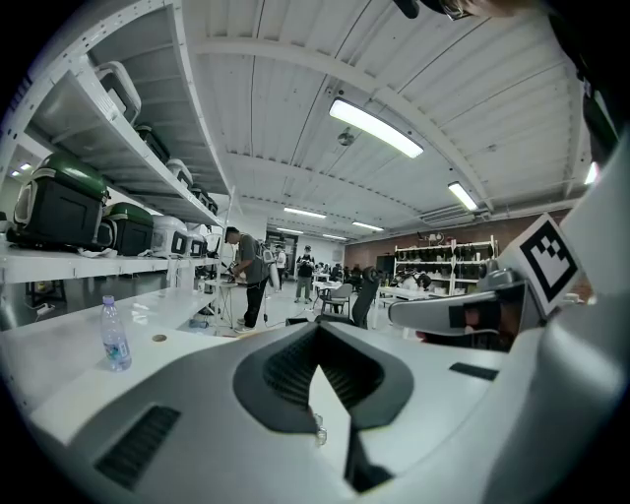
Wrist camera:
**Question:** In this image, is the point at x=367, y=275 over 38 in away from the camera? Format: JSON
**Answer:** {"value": true}

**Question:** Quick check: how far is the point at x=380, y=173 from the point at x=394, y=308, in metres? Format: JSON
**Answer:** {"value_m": 2.886}

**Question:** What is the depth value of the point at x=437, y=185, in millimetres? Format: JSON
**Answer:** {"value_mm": 2267}

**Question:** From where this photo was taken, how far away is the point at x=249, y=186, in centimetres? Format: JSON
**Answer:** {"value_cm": 326.2}

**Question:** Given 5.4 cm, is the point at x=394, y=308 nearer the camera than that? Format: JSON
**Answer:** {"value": false}

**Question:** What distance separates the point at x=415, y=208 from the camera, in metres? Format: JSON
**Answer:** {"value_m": 3.440}

